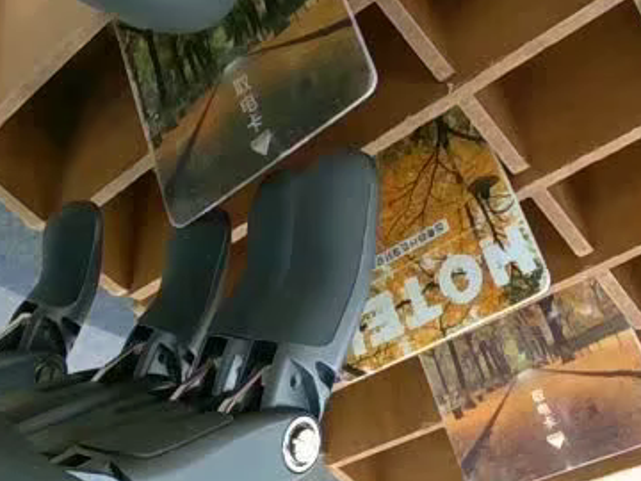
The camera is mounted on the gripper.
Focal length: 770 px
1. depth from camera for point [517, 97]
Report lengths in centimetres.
~17.2 centimetres
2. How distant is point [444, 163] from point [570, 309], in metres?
~0.048 metres
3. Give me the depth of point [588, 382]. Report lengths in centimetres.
~17.8 centimetres
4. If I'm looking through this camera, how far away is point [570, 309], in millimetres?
~182 millimetres
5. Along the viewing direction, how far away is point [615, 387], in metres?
~0.175 metres
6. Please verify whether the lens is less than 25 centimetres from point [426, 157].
yes
